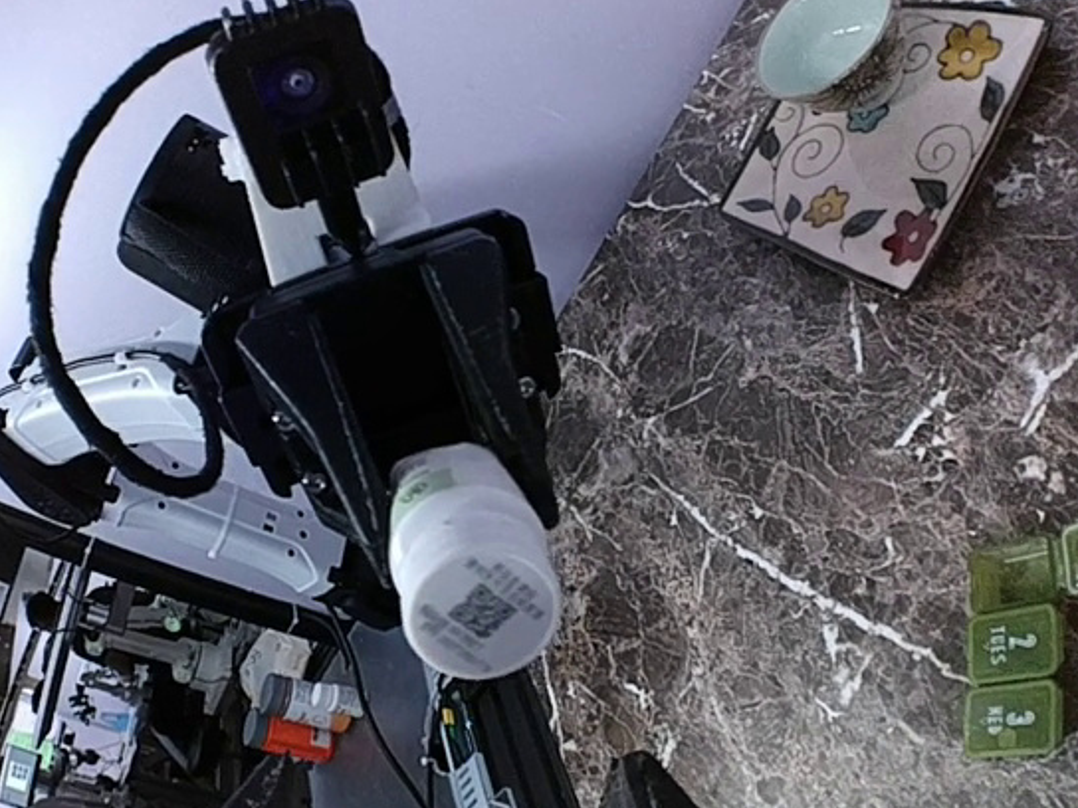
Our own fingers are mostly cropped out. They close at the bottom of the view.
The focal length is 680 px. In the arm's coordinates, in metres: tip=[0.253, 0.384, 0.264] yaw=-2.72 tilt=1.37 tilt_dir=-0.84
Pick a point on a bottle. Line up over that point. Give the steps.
Bottle: pixel (470, 569)
Going straight down, the gripper lands at: (983, 795)
Error right in the image ~ 0.014 m (as if seen from straight overhead; perspective puts the point's pixel left of the landing spot)
Error up in the image ~ 0.030 m
Image right, in the arm's axes = (cos(yaw), sin(yaw)) = (cos(-2.72), sin(-2.72)) = (-0.912, -0.409)
Image up, in the arm's axes = (-sin(yaw), cos(yaw)) = (0.409, -0.912)
Move = error right * image right + error up * image up = 0.014 * (-0.912, -0.409) + 0.030 * (0.409, -0.912) = (0.000, -0.033) m
Target = tip + move = (0.253, 0.384) + (0.000, -0.033) = (0.253, 0.351) m
Length of the move = sqrt(0.000**2 + (-0.033)**2) = 0.033 m
Lined up before the move (within 0.02 m)? 0.033 >= 0.02, so no
